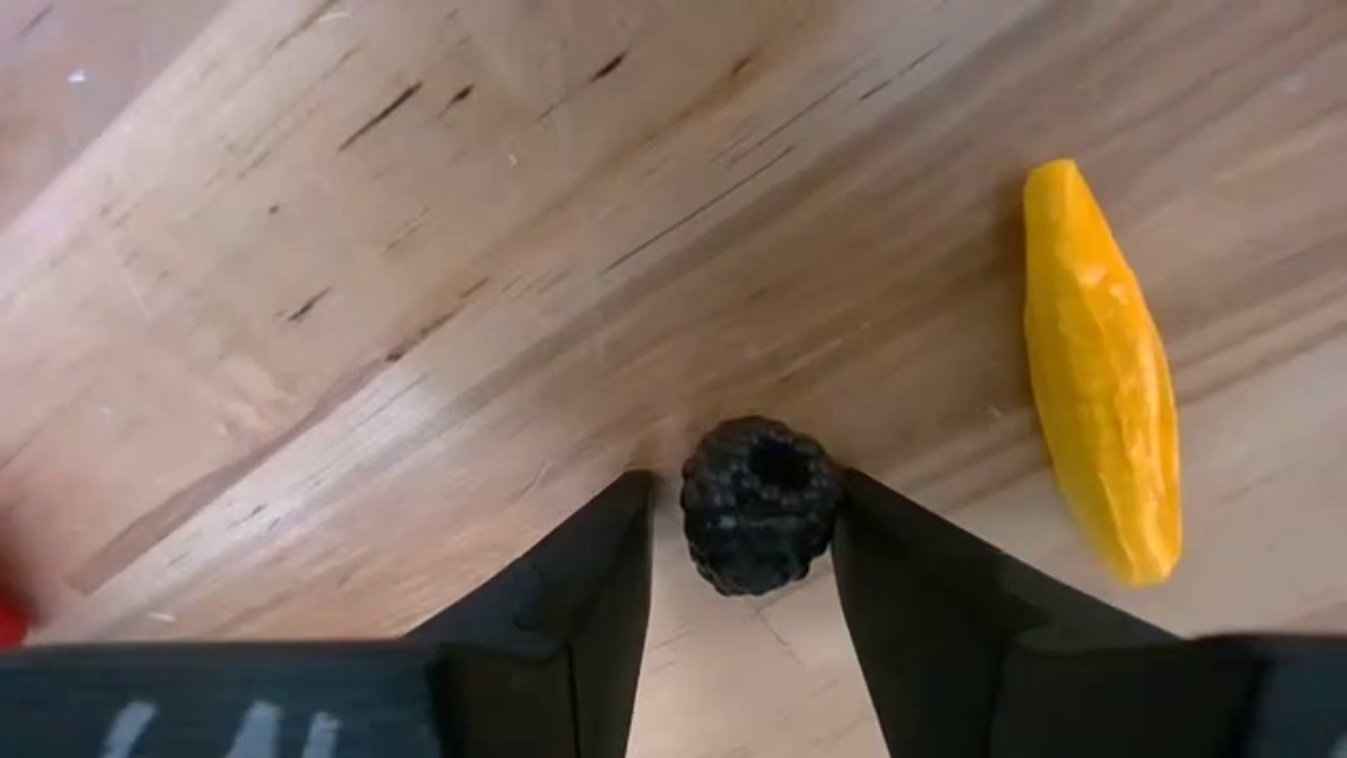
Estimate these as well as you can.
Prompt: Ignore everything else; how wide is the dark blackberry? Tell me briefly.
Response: Somewhere near 0.9 inches.

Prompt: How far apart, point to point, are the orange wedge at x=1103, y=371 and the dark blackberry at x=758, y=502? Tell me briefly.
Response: Somewhere around 1.9 inches.

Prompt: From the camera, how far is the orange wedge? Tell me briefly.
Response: 3.5 inches, roughly.

